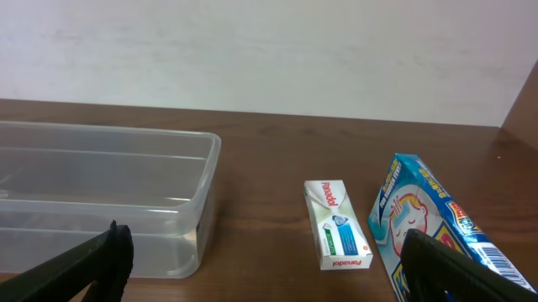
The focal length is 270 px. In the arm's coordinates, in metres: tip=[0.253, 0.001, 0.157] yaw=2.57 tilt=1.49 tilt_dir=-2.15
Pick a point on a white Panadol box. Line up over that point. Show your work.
White Panadol box: at (337, 226)
Spot straight below the gripper: below the image
Gap right in the image: about 0.078 m
Gap up in the image: about 0.152 m
Image right, in the arm's axes = (cos(yaw), sin(yaw)) = (cos(2.57), sin(2.57)) = (-0.841, 0.541)
Image up, in the arm's axes = (-sin(yaw), cos(yaw)) = (-0.541, -0.841)
Move = gap right * image right + gap up * image up = 0.078 * (-0.841, 0.541) + 0.152 * (-0.541, -0.841) = (-0.148, -0.086) m
Target = tip + move = (0.253, 0.001) + (-0.148, -0.086) = (0.105, -0.085) m
Length of the move = sqrt((-0.148)^2 + (-0.086)^2) = 0.171 m
Lined up already (within 0.02 m)? 0.171 >= 0.02, so no
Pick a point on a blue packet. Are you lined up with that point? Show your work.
Blue packet: at (437, 226)
Spot straight below the gripper: below the image
Gap right in the image: about 0.141 m
Gap up in the image: about 0.098 m
Image right, in the arm's axes = (cos(yaw), sin(yaw)) = (cos(2.57), sin(2.57)) = (-0.841, 0.541)
Image up, in the arm's axes = (-sin(yaw), cos(yaw)) = (-0.541, -0.841)
Move = gap right * image right + gap up * image up = 0.141 * (-0.841, 0.541) + 0.098 * (-0.541, -0.841) = (-0.172, -0.006) m
Target = tip + move = (0.253, 0.001) + (-0.172, -0.006) = (0.081, -0.005) m
Length of the move = sqrt((-0.172)^2 + (-0.006)^2) = 0.172 m
Lined up (within 0.02 m)? 0.172 >= 0.02, so no
